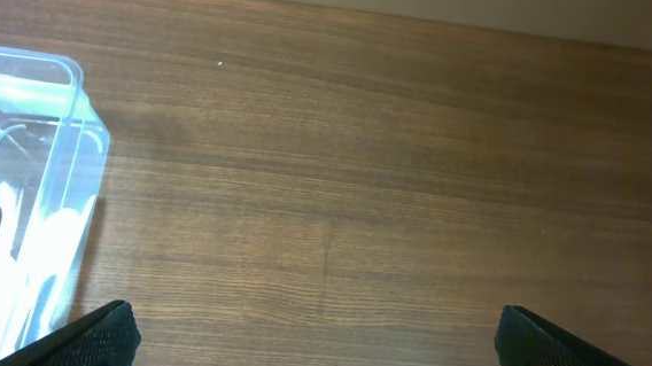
Which is at a greater distance from the camera, pixel (323, 94) or pixel (462, 38)? Answer in a sentence. It's pixel (462, 38).
Which is at a greater distance from the camera, pixel (420, 39) or pixel (294, 108)? Answer in a sentence. It's pixel (420, 39).
Is pixel (627, 219) less than 20 cm out from the lens? no
Estimate the camera's range to pixel (366, 127). Answer in a sentence. That's 43.2 cm.
Give an estimate of the distance between pixel (420, 39) and pixel (379, 46). Tell me briefly. Estimated: 6.1 cm.
how far away is pixel (379, 46) from the camera in this shot
Tell me briefly. 47.8 cm, roughly.
Distance of pixel (323, 94) relative to pixel (294, 108)? Tell me briefly. Best guess: 4.0 cm.
how far pixel (366, 127) from pixel (462, 38)
Tell me briefly. Roughly 20.5 cm in a straight line.
